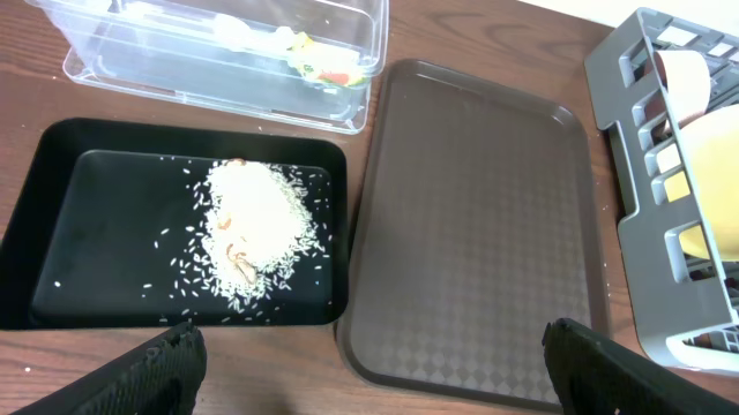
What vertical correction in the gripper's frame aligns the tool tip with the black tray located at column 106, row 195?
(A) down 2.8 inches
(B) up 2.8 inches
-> A
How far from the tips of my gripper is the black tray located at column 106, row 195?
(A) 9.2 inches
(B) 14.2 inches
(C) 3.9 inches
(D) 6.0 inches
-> B
